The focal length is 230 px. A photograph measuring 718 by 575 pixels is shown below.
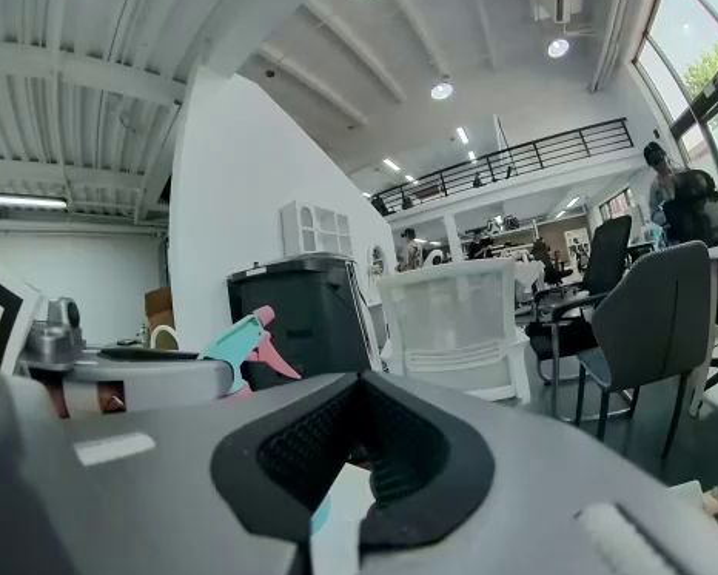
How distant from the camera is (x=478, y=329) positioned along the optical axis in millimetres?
728

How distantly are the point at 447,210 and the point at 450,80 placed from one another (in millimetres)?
3258

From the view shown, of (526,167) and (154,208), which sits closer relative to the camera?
(154,208)

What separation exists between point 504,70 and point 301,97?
4.91 m

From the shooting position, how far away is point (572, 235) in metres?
4.67

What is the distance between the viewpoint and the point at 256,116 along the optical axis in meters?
2.15

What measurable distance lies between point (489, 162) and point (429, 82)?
2579 mm

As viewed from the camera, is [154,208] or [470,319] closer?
[470,319]

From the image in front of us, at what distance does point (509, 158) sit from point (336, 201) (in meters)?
4.06

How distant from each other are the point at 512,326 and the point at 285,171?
2766mm

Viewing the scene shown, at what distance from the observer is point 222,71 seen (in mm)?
989

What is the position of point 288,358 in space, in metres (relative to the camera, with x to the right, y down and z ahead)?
(-0.311, 0.321, 1.011)

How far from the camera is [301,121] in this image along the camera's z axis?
16.288ft

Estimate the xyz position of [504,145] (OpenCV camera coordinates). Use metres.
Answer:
(3.382, -3.177, 4.218)

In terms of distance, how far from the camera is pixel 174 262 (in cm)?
92.6

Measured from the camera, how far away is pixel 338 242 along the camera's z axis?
2934mm

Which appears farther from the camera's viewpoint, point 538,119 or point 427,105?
point 427,105

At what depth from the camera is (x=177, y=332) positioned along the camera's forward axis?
3.112 feet

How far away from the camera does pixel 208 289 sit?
3.368 ft

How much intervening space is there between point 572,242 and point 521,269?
134.81 inches

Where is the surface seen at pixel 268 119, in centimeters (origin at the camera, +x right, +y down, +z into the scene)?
(-113.7, -205.7, 233.4)

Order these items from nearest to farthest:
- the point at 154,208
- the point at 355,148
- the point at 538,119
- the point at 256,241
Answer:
the point at 256,241 → the point at 154,208 → the point at 538,119 → the point at 355,148

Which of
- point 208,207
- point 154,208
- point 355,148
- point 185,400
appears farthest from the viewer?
point 355,148
